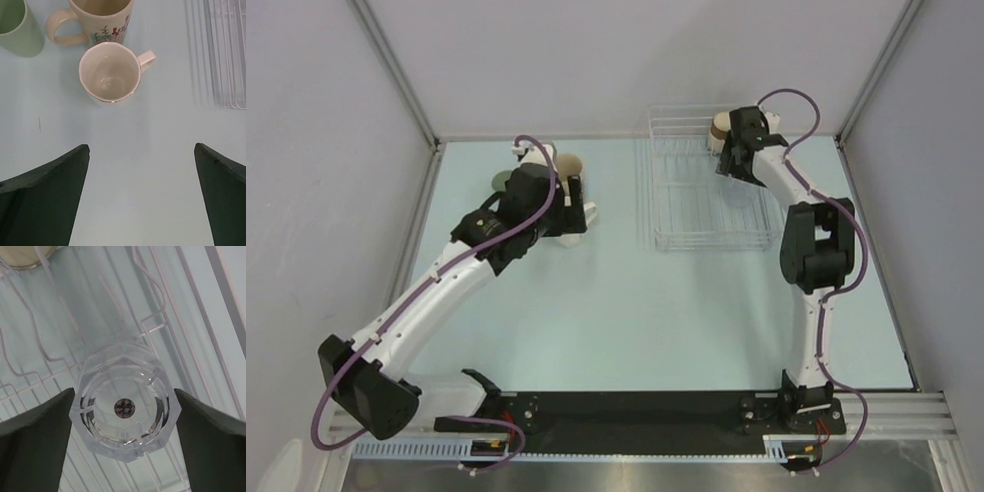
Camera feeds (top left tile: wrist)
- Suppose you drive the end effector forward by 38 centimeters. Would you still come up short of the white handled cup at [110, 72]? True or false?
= False.
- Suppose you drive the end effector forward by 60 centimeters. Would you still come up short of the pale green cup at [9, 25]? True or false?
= False.
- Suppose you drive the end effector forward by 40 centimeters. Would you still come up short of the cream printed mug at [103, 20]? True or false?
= False.
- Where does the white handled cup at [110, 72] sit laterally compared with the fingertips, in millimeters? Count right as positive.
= -56
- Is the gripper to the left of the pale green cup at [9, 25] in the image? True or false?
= False.
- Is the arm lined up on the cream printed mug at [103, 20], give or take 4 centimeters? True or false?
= False.
